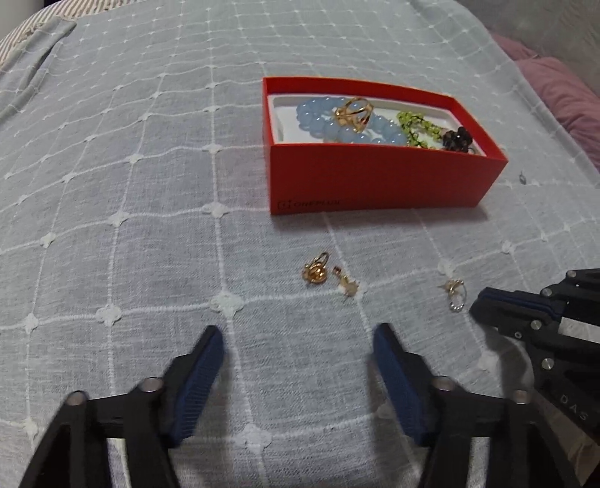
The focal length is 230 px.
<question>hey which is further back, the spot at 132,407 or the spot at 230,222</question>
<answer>The spot at 230,222.</answer>
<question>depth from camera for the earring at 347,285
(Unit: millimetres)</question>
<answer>Approx. 149 mm.</answer>
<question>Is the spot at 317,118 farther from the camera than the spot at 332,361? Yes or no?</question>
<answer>Yes.</answer>
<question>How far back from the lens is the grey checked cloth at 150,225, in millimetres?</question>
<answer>Approx. 158 mm.</answer>
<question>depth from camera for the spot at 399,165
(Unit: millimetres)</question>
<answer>Approx. 155 mm.</answer>
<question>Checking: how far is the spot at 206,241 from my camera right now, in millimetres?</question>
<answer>Approx. 157 mm.</answer>
